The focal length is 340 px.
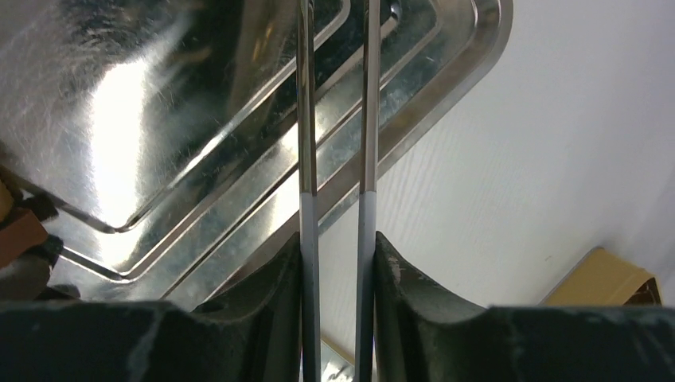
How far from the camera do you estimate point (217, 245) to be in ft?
0.679

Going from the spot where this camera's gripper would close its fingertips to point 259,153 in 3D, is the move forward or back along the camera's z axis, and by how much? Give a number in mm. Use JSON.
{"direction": "forward", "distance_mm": 45}

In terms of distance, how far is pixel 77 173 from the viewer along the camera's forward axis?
0.163 metres

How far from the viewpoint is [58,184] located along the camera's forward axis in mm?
161

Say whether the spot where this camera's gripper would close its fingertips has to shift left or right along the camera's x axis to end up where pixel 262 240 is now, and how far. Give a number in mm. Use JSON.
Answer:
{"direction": "left", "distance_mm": 49}

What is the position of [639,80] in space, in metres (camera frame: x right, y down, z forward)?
(0.267, -0.101, 0.307)

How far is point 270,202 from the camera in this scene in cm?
20.9

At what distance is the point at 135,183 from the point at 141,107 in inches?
1.55

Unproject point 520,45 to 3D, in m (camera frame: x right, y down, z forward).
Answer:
(0.125, -0.103, 0.240)

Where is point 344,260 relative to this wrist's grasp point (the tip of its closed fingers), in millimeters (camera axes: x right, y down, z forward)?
(3, 32, 104)

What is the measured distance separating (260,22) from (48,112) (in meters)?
0.103

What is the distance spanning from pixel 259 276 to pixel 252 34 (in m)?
0.129

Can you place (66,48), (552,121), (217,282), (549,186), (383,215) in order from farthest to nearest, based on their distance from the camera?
(549,186) > (552,121) > (383,215) > (217,282) > (66,48)

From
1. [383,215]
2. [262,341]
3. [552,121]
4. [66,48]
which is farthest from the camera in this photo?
[552,121]

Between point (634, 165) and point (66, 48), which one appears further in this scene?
point (634, 165)

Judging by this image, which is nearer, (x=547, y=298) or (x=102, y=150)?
(x=102, y=150)

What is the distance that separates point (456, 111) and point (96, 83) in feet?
0.687

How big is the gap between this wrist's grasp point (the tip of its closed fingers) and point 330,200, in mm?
70

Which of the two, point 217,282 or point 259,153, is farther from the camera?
point 217,282

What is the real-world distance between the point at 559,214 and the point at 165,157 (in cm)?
35.1

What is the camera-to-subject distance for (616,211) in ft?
1.261

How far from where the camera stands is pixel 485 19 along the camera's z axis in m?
0.215

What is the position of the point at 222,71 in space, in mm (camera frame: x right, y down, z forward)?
(-60, -60, 171)

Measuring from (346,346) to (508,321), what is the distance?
0.933ft

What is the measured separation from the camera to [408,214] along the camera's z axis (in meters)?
0.261

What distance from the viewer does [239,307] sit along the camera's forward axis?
0.229ft

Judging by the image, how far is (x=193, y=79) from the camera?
0.167m
